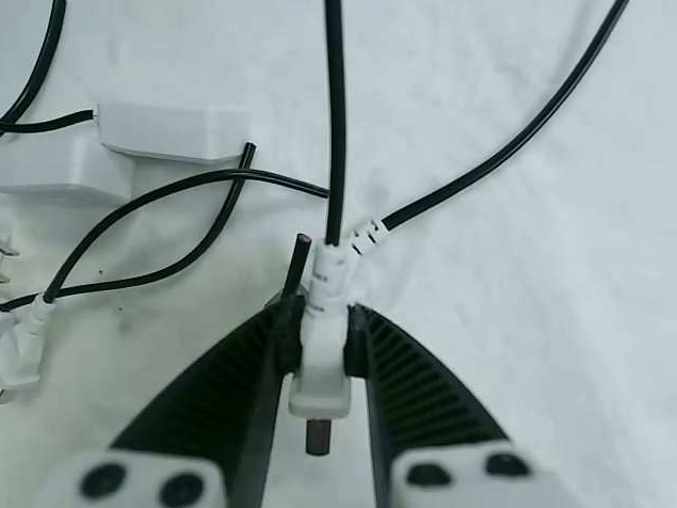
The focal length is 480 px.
What is the distance between the spot at (125,465) and the white corded plug at pixel (319,366), measured point to point?
a) 8.5 centimeters b) 4.4 centimeters c) 6.1 centimeters

c

Tell me the distance between the spot at (186,78) and the spot at (90,432).
a) 60.3 centimeters b) 15.2 centimeters c) 30.3 centimeters d) 7.6 centimeters

b

When you look at this picture and think about how far things are from the camera, which would you say is nearer, the spot at (186,78) or the white corded plug at pixel (319,366)?
a) the white corded plug at pixel (319,366) b) the spot at (186,78)

a

Work out which of the spot at (197,395) and the spot at (125,465) is closer to the camera.
a) the spot at (125,465) b) the spot at (197,395)

a

How much is the distance from the spot at (156,184) to the spot at (197,395)?
a) 20.6 centimeters b) 8.2 centimeters c) 13.0 centimeters

c

Straight-line distance, the spot at (446,279) to the spot at (276,46)?
a) 11.5 centimeters b) 20.3 centimeters c) 6.5 centimeters d) 35.8 centimeters

a

In this picture, how far from the camera is the spot at (446,279)?
a) 17.6 centimeters b) 11.6 centimeters

a

